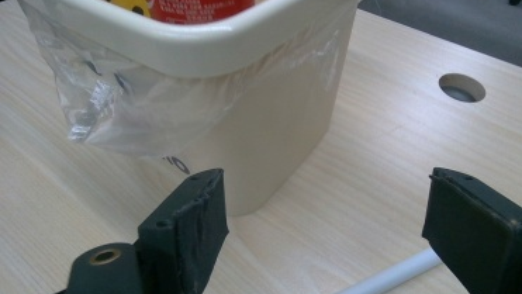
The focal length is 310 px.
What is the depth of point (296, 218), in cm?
22.7
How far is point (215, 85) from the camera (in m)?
0.120
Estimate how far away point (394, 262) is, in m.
0.211
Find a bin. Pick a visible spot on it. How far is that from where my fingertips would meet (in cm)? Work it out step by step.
Where the fingertips would meet: pixel (321, 182), depth ≈ 11.2 cm
Bin: pixel (204, 97), depth ≈ 12.4 cm
Forward = object depth − fingertip depth = 12.4 − 11.2 = 1.2 cm
Right of the fingertips ≈ -4.6 cm
Down from the fingertips ≈ -3.4 cm
Straight-line distance = √(forward² + right² + down²) = √(1.2² + (-4.6)² + (-3.4)²) = 5.8 cm
